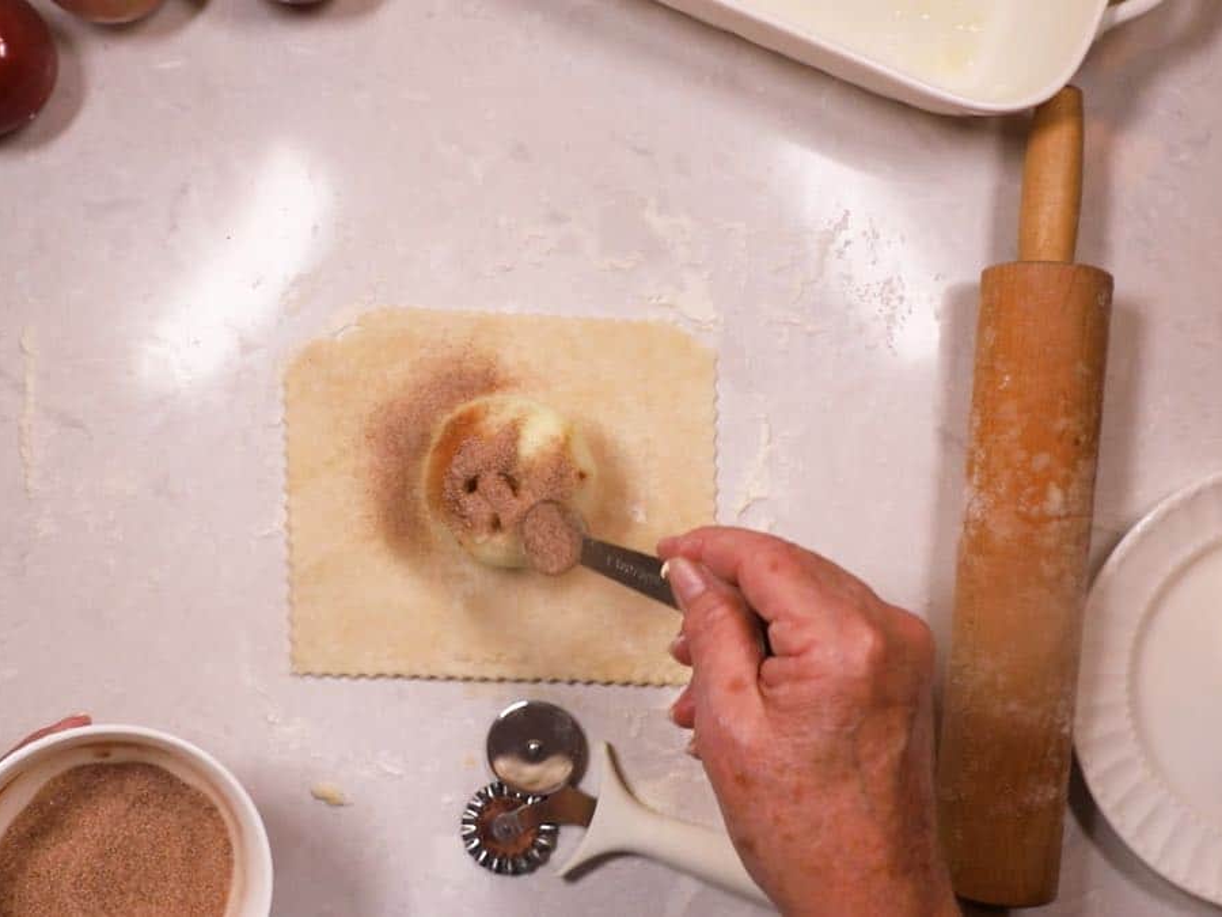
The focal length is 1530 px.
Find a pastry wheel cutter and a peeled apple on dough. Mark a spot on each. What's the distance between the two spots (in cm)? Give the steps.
Pastry wheel cutter: at (557, 802), depth ≈ 67.4 cm
Peeled apple on dough: at (504, 472), depth ≈ 65.6 cm
Difference across the image ≈ 14.7 cm
Depth difference = 67.4 − 65.6 = 1.8 cm
Distance = √(difference across the image² + depth difference²) = √(14.7² + 1.8²) = 14.8 cm
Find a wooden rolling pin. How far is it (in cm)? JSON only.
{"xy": [1023, 537], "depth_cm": 64.1}
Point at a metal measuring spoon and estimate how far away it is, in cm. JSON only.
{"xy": [579, 546], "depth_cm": 63.8}
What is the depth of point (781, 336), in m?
0.693
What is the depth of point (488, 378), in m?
0.679
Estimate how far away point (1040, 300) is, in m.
0.639
